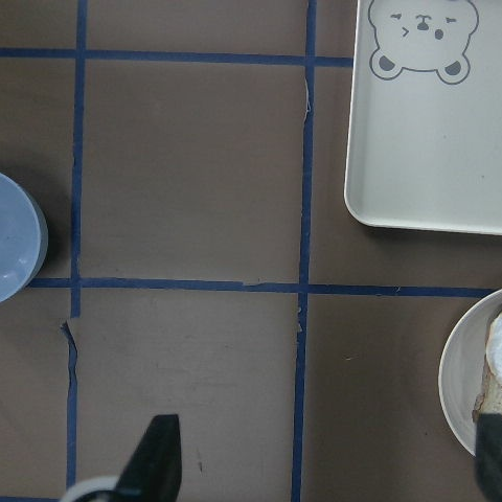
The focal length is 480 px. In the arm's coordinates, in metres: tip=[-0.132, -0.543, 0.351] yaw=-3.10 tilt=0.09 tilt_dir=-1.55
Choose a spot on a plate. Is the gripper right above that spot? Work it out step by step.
Plate: pixel (461, 366)
Where the gripper would land: (297, 301)
Offset right in the picture ≈ 0.170 m
Offset up in the picture ≈ -0.069 m
Picture right, in the arm's axes = (cos(yaw), sin(yaw)) = (cos(-3.10), sin(-3.10)) = (-0.999, -0.042)
Picture up, in the arm's axes = (-sin(yaw), cos(yaw)) = (0.042, -0.999)
Move = offset right × picture right + offset up × picture up = 0.170 × (-0.999, -0.042) + (-0.069) × (0.042, -0.999) = (-0.173, 0.062) m
Goal = tip + move = (-0.132, -0.543) + (-0.173, 0.062) = (-0.305, -0.481) m
Distance to move = √((-0.173)² + 0.062²) = 0.184 m
Lined up (within 0.02 m)? 0.184 ≥ 0.02, so no
